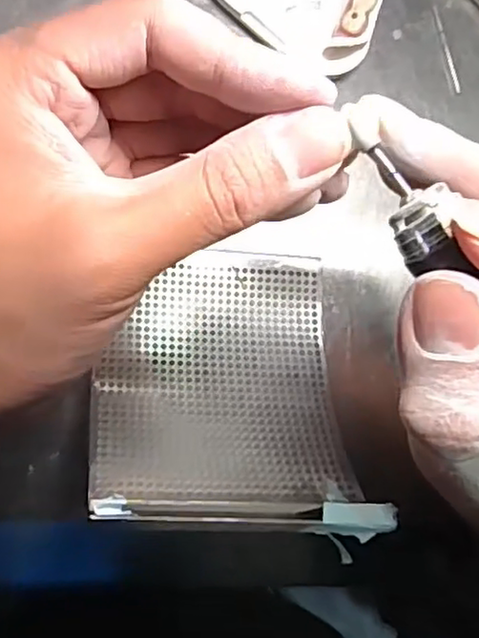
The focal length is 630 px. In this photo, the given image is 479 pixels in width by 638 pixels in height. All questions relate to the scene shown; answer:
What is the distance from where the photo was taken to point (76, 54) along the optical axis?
13.2cm

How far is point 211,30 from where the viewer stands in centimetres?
13.4

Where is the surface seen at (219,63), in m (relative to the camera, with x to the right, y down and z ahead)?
(-0.005, -0.057, 0.134)

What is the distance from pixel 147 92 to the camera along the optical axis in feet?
0.507

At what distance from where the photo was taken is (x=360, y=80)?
29.6cm

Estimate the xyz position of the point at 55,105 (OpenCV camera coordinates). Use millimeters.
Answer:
(-42, -49, 135)

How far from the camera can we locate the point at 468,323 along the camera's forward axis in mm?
134

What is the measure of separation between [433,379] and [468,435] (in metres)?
0.012

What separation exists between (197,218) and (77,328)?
0.116ft

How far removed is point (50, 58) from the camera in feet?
0.428

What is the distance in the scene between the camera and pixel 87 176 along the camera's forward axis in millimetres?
138

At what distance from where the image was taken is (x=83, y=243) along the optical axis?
12.6 cm

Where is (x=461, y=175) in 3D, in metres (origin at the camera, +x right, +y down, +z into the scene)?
(0.052, -0.036, 0.157)

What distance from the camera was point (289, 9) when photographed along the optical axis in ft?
0.903
